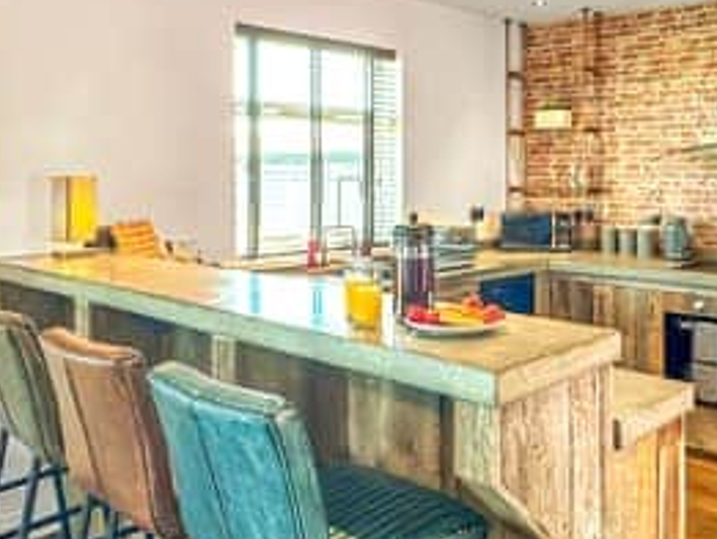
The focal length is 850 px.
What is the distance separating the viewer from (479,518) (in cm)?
173

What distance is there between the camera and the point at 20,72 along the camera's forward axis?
3654mm

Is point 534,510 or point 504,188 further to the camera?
point 504,188

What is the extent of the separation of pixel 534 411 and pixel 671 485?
0.64 meters

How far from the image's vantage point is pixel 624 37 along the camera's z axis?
5463mm

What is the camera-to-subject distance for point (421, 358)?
1.52 metres

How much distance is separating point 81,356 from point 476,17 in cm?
436

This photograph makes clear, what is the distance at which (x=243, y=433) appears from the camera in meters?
1.44

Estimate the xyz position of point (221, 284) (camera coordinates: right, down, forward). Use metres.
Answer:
(-0.36, 0.05, 2.47)

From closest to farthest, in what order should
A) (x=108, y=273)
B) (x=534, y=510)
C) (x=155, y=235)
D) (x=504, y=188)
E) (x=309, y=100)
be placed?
(x=534, y=510), (x=108, y=273), (x=155, y=235), (x=309, y=100), (x=504, y=188)

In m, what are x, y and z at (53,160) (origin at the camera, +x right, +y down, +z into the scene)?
(-1.19, -0.43, 3.74)

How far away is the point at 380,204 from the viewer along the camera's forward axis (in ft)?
17.0

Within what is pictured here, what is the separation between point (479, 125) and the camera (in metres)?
5.72

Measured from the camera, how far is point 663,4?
5161 mm

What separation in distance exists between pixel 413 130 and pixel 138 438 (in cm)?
368

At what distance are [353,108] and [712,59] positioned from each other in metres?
2.22

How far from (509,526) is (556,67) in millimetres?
4684

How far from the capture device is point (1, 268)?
3163 millimetres

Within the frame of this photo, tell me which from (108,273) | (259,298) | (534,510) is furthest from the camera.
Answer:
(108,273)

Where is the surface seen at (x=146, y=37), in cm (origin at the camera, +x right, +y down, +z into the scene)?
(-89, -101, 402)

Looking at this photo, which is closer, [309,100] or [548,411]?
[548,411]

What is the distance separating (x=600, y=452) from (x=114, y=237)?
8.15ft

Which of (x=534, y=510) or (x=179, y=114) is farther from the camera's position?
(x=179, y=114)
